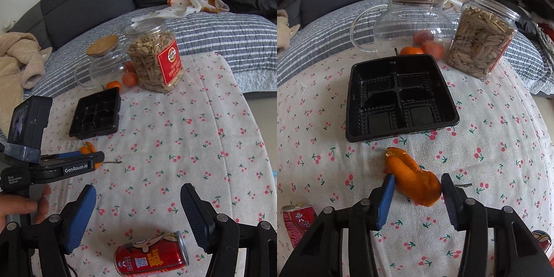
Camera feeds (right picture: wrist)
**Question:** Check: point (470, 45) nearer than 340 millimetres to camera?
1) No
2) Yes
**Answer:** 2

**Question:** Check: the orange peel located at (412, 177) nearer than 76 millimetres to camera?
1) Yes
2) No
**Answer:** 2

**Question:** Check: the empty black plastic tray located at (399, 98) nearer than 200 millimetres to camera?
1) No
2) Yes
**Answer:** 2

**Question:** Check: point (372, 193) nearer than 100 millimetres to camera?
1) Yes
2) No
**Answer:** 1

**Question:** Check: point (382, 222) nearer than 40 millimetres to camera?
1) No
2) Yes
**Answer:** 1

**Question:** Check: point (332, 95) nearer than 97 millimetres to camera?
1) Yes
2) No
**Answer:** 2

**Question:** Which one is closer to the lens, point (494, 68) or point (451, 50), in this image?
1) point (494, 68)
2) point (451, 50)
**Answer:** 2

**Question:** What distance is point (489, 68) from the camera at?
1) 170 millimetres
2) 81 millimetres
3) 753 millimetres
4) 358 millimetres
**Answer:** 1

